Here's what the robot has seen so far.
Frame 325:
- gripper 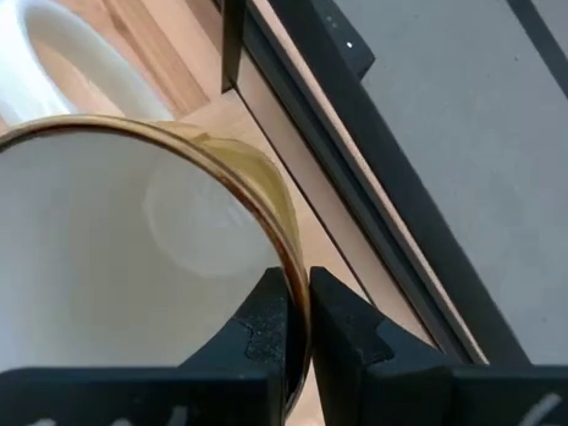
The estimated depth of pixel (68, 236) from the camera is twelve centimetres.
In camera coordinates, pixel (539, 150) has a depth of one hundred thirty centimetres.
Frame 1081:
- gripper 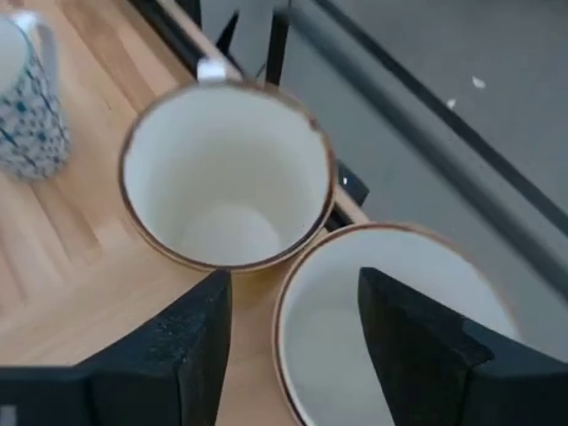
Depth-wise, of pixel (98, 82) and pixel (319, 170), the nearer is pixel (319, 170).
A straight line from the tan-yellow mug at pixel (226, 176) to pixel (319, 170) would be four centimetres long.
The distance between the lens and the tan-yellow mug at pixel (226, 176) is nineteen centimetres.
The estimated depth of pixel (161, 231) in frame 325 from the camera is fourteen centimetres.
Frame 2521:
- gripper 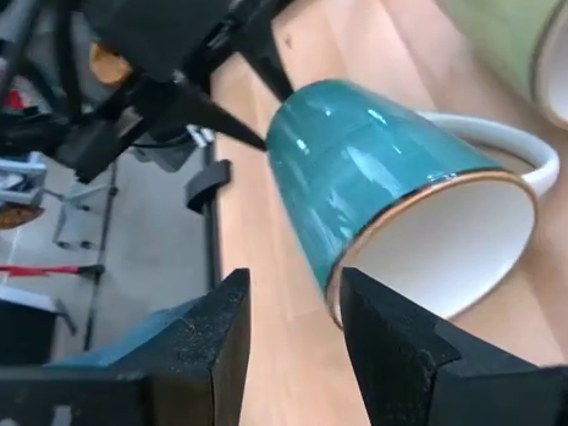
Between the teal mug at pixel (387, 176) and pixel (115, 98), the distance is fifteen centimetres.
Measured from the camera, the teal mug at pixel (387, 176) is fourteen centimetres away.
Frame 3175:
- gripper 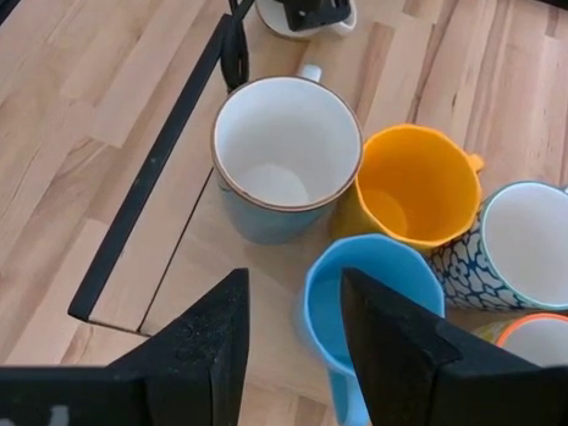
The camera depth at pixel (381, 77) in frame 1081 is one hundred sixty-three centimetres.
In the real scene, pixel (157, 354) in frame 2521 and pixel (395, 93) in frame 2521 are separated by twenty-six centimetres, point to point.
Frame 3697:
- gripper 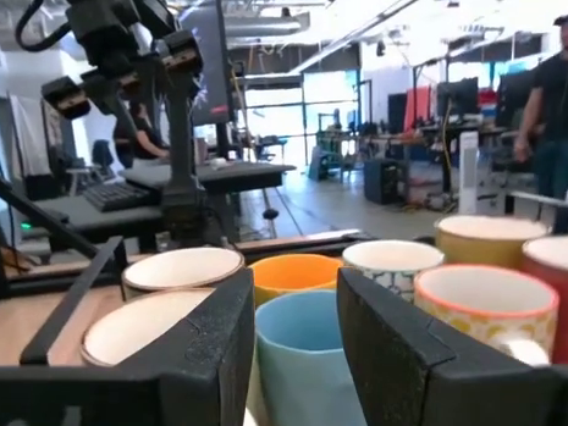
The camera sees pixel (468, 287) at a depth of thirty centimetres.
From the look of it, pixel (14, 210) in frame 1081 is thirty-two centimetres from the camera.
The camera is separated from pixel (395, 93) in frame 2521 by twenty-seven centimetres.
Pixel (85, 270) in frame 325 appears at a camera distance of twelve centimetres.
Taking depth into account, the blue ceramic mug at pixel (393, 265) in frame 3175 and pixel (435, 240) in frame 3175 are three centimetres apart.
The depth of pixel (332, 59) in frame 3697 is six hundred three centimetres.
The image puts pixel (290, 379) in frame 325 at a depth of eight centimetres.
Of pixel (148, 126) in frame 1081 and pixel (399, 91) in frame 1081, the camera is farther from pixel (399, 91) in frame 1081.
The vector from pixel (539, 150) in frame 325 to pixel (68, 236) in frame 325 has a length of one hundred forty-eight centimetres.
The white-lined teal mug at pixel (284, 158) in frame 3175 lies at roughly twenty-nine centimetres from the camera.
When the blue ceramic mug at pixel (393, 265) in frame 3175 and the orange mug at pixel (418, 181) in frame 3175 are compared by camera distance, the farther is the orange mug.
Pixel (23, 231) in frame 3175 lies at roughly thirty-six centimetres from the camera.
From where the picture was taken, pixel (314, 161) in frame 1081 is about eighteen centimetres away.
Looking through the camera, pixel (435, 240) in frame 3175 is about twenty-seven centimetres away.
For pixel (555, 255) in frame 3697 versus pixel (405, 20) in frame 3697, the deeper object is pixel (405, 20) in frame 3697.
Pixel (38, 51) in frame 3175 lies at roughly forty-three centimetres from the camera.
